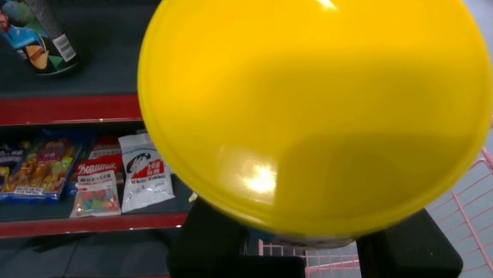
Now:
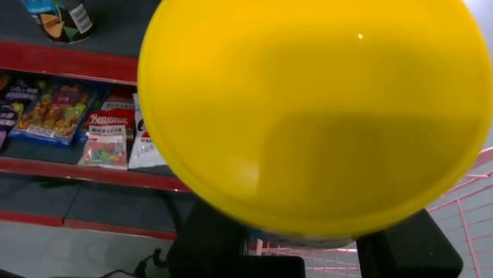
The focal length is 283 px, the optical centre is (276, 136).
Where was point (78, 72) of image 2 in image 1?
[57, 119]
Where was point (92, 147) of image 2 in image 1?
[83, 197]
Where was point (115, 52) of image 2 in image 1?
[92, 93]
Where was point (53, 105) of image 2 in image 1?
[39, 163]
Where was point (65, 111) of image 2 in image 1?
[52, 167]
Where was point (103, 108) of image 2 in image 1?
[91, 157]
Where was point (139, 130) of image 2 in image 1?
[128, 173]
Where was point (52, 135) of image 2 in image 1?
[40, 193]
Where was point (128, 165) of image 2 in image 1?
[121, 209]
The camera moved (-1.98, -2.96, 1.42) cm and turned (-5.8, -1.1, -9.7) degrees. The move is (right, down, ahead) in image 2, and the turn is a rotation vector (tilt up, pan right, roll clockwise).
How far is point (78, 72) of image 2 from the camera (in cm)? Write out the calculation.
Match in image 1: (57, 119)
Lens distortion: small
Corrected for the turn = (57, 119) rotated by (5.8, 1.1, 9.7) degrees = (70, 54)
Disparity in y = 54 - 72 = -18 px
Pixels from centre = 54 - 136 = -82 px
Depth = (focal length * move down - pixels from centre * move ahead) / disparity = (283 * (-2.96) - (-82) * 1.42) / (-18) = (-837.68 - (-116.44)) / (-18) = -721.24 / (-18) = 40.1 cm
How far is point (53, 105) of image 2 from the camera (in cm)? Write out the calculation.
Match in image 1: (39, 163)
Lens distortion: small
Corrected for the turn = (39, 163) rotated by (5.8, 1.1, 9.7) degrees = (49, 95)
Disparity in y = 95 - 105 = -10 px
Pixels from centre = 95 - 136 = -41 px
Depth = (focal length * move down - pixels from centre * move ahead) / disparity = (283 * (-2.96) - (-41) * 1.42) / (-10) = (-837.68 - (-58.22)) / (-10) = -779.46 / (-10) = 77.9 cm
